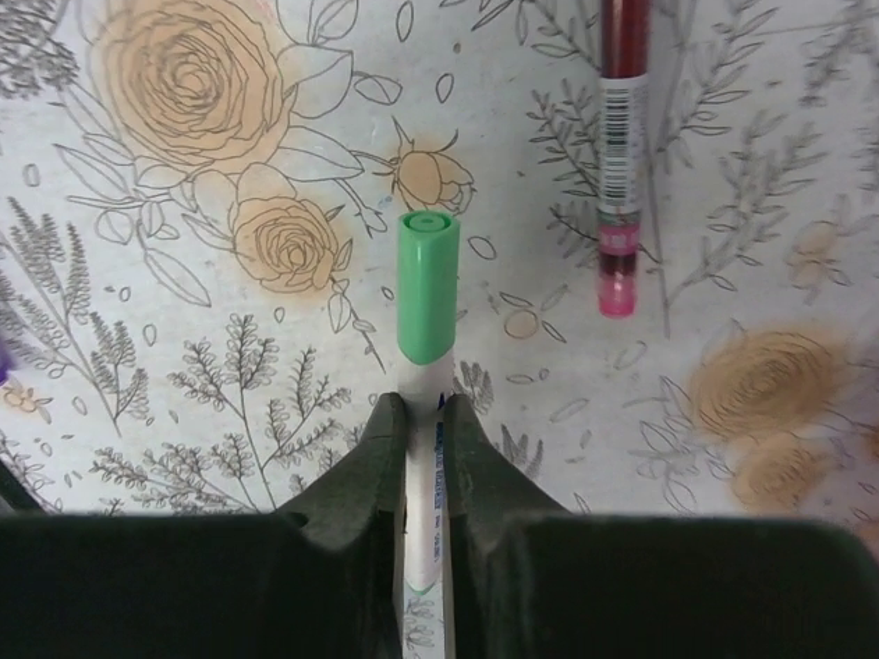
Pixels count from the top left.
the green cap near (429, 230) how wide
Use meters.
0.01 m
